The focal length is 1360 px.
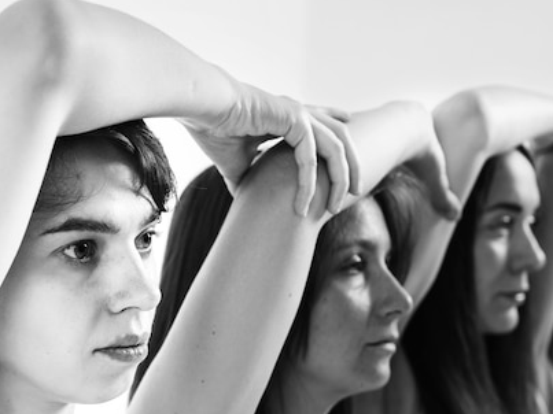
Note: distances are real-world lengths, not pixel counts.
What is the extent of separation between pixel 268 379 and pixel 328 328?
113mm

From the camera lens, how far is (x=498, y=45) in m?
2.37

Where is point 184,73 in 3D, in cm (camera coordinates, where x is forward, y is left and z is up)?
(72, 5, 7)

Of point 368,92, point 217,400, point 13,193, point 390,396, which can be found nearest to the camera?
point 13,193

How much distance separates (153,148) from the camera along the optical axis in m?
0.75

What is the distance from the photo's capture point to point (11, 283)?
671 mm

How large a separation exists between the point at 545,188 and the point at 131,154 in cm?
78

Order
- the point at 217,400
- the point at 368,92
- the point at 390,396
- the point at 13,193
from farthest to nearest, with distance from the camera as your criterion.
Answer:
the point at 368,92, the point at 390,396, the point at 217,400, the point at 13,193

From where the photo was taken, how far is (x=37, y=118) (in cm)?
63

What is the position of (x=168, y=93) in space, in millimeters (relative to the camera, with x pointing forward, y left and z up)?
(710, 56, 59)

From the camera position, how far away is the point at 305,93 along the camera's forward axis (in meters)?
2.04

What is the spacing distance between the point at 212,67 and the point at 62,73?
0.45 ft

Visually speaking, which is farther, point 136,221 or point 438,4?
point 438,4

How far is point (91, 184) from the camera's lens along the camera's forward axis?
697mm

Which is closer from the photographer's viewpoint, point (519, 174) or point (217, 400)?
point (217, 400)

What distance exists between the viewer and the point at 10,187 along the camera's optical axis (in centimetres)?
62

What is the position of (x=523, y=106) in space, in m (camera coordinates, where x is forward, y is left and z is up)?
(1.25, -0.23, 0.09)

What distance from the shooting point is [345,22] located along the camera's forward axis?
2121mm

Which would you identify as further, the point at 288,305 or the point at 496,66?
the point at 496,66

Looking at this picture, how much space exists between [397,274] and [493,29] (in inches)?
51.4

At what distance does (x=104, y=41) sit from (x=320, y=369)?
0.42 metres

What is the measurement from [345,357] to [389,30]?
4.05 ft

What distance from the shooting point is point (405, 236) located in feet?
3.60
